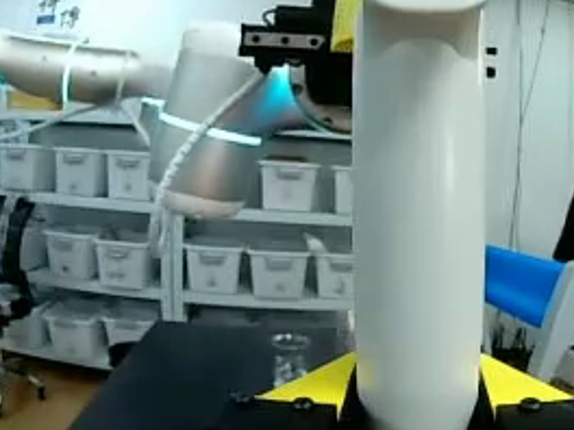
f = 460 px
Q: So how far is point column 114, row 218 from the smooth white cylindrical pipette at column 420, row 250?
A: I'd say 273.1 cm.
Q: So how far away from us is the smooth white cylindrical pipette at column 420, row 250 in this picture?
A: About 7.8 cm from the camera.
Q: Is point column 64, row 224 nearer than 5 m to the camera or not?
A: yes
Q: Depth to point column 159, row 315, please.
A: The camera is 236.5 cm from point column 159, row 315.
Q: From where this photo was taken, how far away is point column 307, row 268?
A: Somewhere near 230.9 cm.
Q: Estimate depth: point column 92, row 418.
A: Approximately 56.5 cm.
